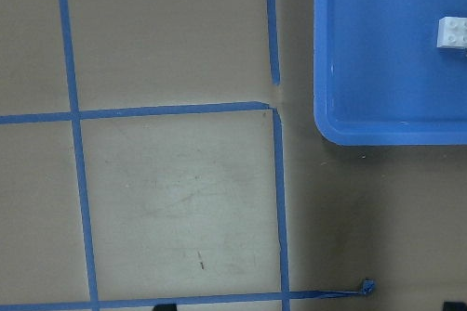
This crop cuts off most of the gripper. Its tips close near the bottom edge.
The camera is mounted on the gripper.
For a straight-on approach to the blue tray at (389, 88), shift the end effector 5 inches right and 4 inches up.
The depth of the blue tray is 20 inches.
